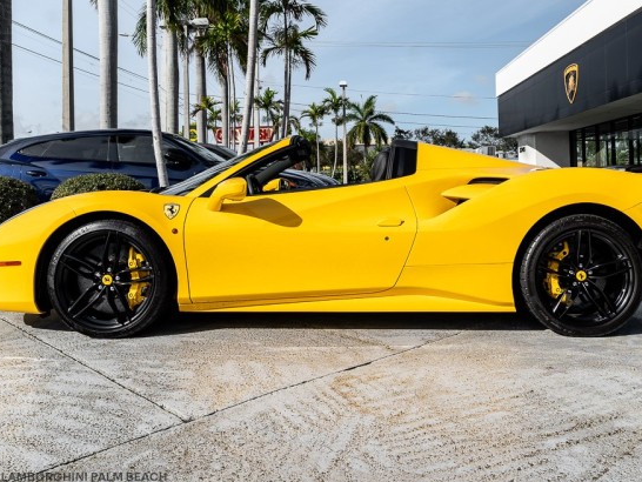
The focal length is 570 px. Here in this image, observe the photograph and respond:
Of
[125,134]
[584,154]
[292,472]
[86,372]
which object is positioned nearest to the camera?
[292,472]

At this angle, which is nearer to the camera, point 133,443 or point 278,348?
point 133,443

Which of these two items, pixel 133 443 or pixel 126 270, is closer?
pixel 133 443

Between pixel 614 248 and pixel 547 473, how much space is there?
184 cm

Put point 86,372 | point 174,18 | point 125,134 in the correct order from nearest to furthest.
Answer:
point 86,372 < point 125,134 < point 174,18

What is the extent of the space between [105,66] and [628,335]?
41.4 ft

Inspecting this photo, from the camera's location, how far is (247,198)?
10.9 feet

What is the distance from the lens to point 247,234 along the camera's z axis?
3220 millimetres

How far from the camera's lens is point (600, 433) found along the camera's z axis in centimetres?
208

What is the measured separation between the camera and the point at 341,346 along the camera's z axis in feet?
10.3

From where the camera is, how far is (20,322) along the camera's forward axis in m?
3.71

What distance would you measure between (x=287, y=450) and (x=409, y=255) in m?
1.51

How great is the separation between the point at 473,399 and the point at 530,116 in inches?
1017

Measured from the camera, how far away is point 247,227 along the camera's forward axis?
10.6 feet

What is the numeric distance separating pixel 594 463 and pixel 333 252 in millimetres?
1700

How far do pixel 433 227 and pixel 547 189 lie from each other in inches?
27.3

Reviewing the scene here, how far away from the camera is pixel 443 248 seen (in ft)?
10.5

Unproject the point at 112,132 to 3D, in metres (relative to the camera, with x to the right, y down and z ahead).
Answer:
(-2.86, -1.49, 7.74)

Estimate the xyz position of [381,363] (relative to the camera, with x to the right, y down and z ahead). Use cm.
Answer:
(30, 61, 285)

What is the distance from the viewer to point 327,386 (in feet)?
8.42

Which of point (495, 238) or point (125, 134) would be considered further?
point (125, 134)

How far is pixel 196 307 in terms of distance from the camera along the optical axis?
3.33 meters

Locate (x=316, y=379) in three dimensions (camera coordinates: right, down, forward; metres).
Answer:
(-0.02, 0.64, 2.65)
